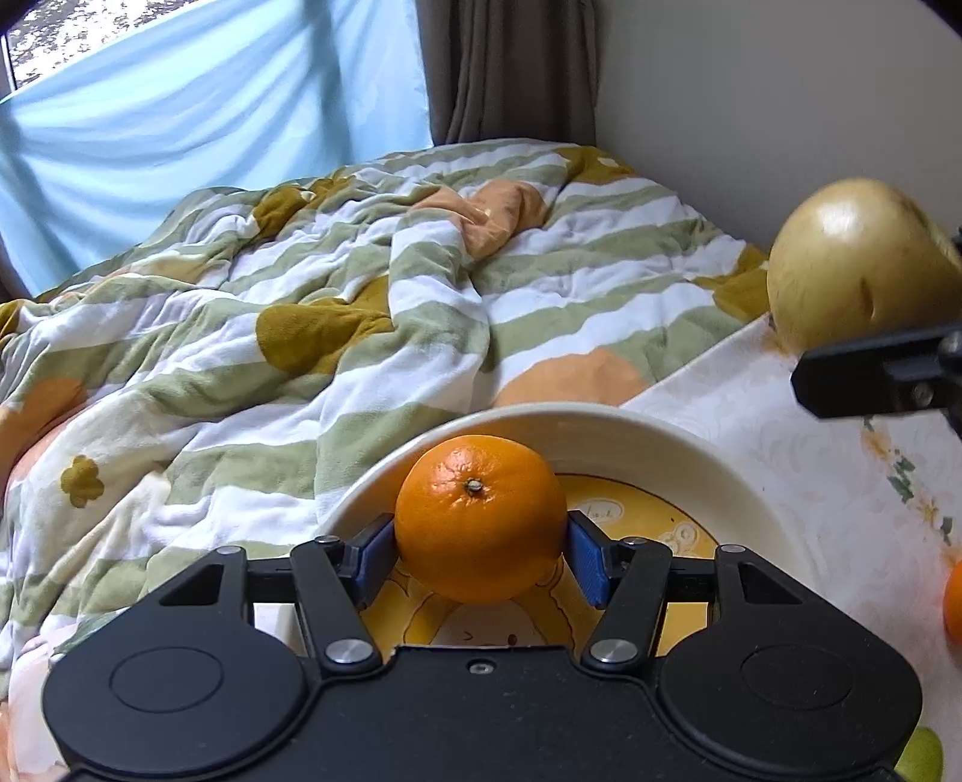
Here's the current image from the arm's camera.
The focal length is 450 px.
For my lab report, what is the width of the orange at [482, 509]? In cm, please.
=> 5.1
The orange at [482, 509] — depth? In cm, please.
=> 12.3
